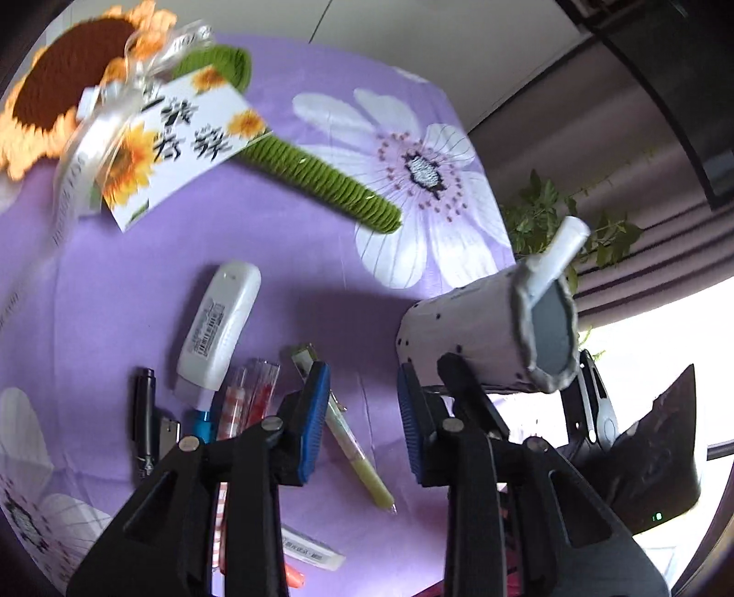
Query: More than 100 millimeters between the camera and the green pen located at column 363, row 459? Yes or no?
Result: Yes
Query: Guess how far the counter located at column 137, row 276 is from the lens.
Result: ~11.9 centimeters
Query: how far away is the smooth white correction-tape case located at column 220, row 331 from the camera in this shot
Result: ~12.1 centimeters
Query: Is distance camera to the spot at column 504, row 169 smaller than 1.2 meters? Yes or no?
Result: Yes
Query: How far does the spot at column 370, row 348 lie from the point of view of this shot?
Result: ~17.5 centimeters
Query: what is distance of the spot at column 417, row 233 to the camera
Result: ~22.0 centimeters
